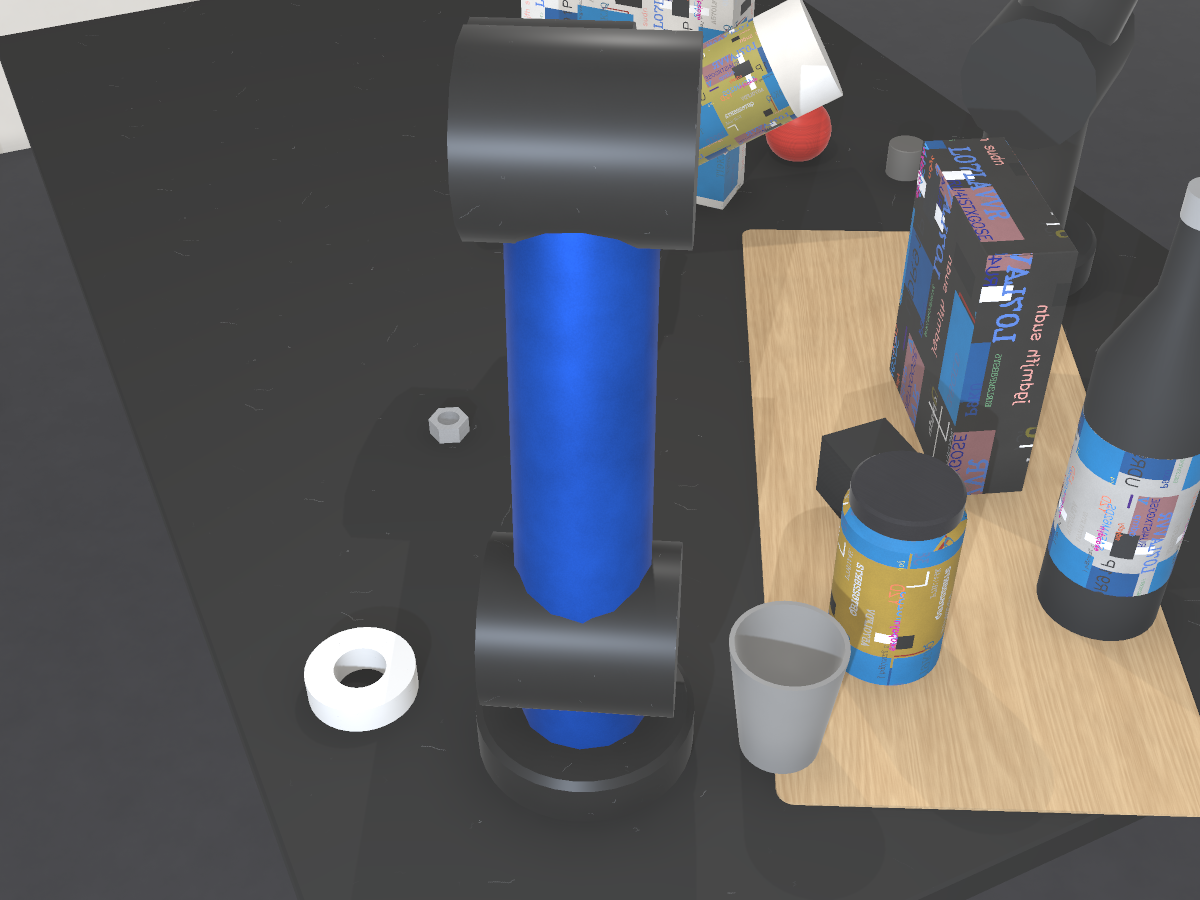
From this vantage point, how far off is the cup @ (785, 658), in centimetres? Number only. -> 84.7
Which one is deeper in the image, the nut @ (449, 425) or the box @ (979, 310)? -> nut
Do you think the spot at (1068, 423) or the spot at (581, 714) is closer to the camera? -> spot at (581, 714)
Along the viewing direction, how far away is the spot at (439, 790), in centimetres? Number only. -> 83.4
